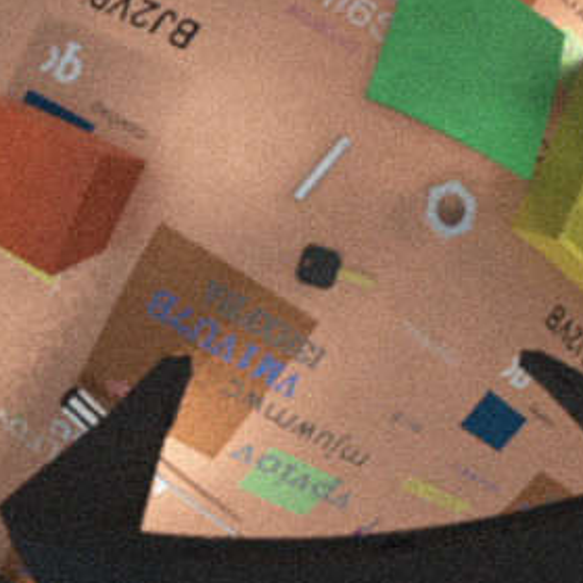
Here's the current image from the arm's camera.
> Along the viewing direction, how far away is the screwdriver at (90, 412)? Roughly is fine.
202 mm
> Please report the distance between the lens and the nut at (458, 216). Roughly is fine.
194 mm
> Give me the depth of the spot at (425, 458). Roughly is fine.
241 mm
